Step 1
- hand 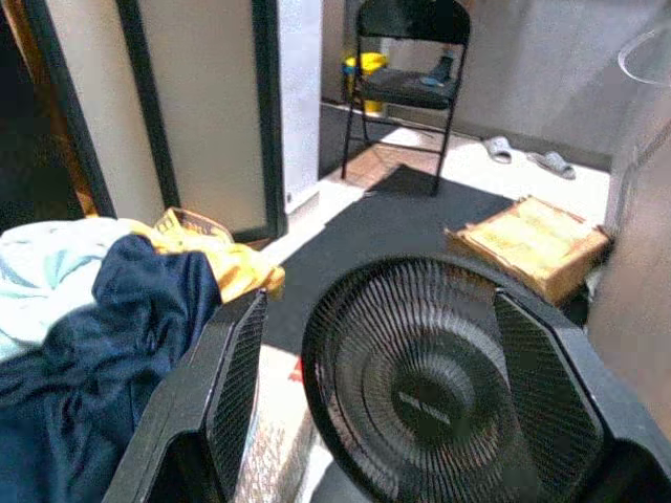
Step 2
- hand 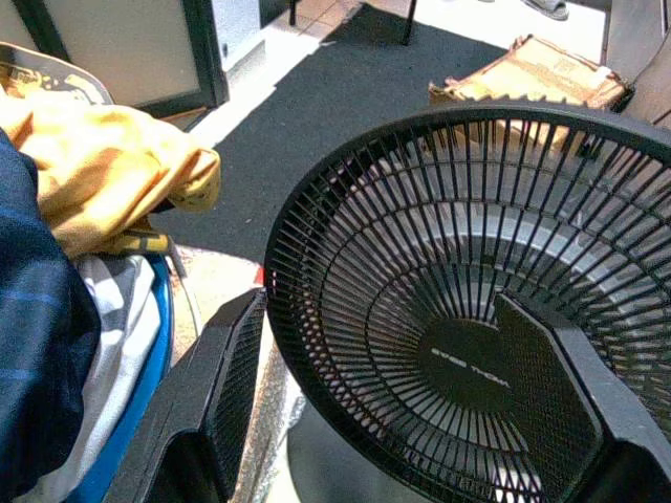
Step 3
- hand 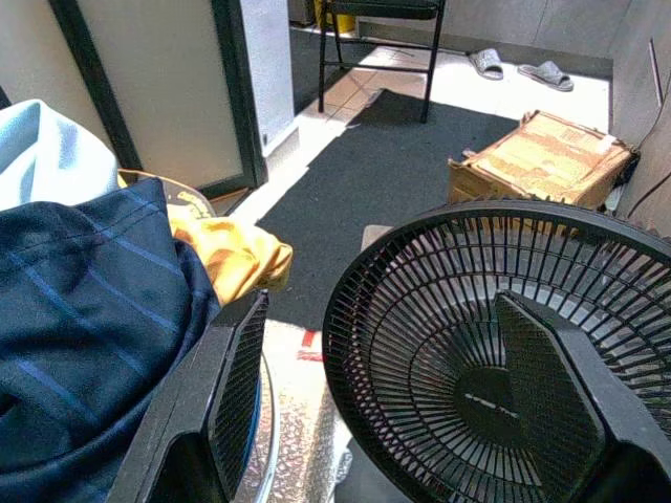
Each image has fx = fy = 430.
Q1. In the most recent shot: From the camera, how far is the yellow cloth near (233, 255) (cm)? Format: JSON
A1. {"result_cm": 31.2}

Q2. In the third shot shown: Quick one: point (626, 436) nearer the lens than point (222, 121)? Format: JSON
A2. {"result": true}

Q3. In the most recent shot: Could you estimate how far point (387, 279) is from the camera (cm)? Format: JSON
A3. {"result_cm": 35.0}

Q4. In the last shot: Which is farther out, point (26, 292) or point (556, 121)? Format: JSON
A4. {"result": "point (556, 121)"}

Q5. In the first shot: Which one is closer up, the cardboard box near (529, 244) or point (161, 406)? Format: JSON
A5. {"result": "point (161, 406)"}

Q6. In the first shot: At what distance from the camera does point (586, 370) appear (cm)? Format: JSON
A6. {"result_cm": 7.6}

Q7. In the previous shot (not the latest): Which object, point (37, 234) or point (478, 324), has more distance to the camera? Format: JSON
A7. {"result": "point (478, 324)"}

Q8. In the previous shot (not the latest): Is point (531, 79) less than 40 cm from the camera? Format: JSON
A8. {"result": false}

